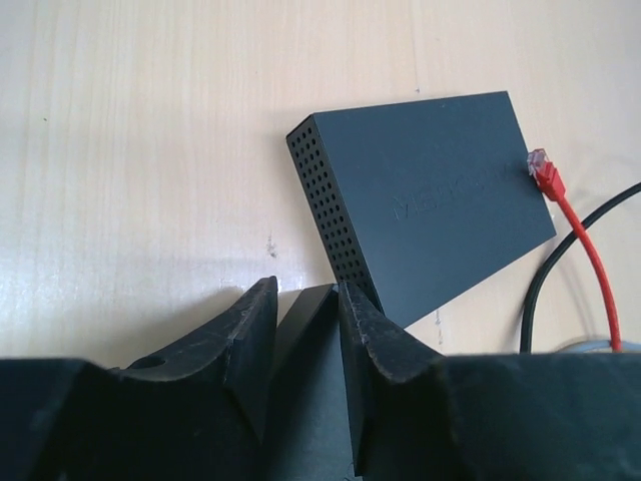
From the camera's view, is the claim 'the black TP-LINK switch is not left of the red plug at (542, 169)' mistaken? yes
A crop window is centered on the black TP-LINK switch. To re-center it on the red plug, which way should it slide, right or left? right
